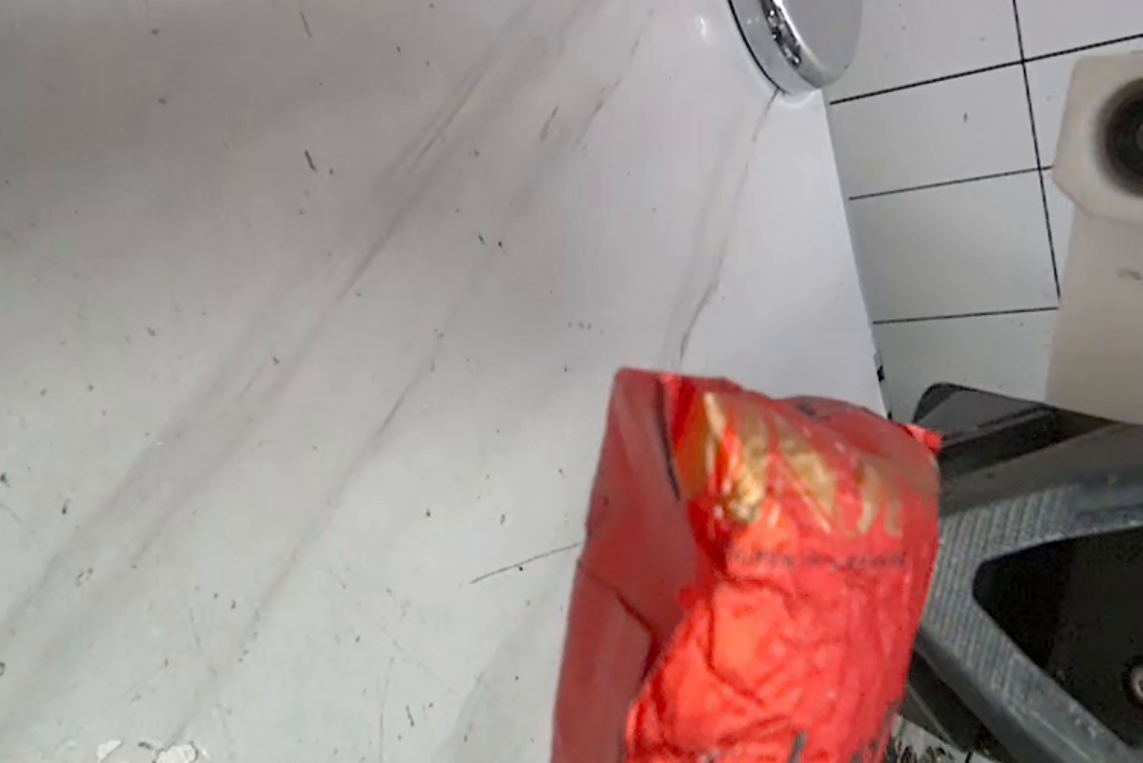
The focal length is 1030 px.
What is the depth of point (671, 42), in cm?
43.3
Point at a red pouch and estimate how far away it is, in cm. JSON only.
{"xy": [757, 557], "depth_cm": 9.4}
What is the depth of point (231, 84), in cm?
23.7
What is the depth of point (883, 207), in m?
0.654
